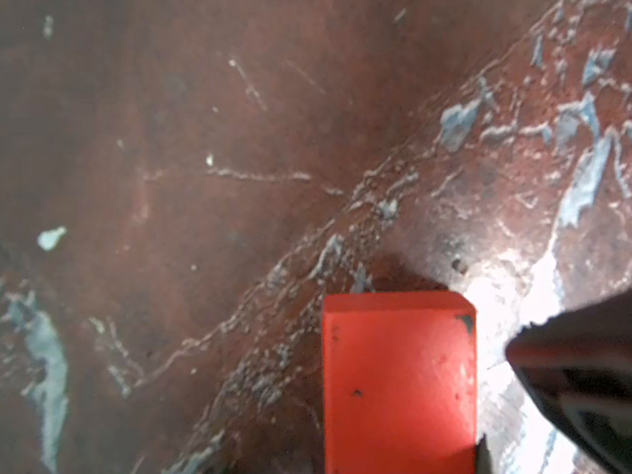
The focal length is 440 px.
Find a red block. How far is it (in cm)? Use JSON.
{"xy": [400, 340], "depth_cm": 8.1}
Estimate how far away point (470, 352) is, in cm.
8.2
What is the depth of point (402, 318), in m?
0.081
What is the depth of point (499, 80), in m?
0.095
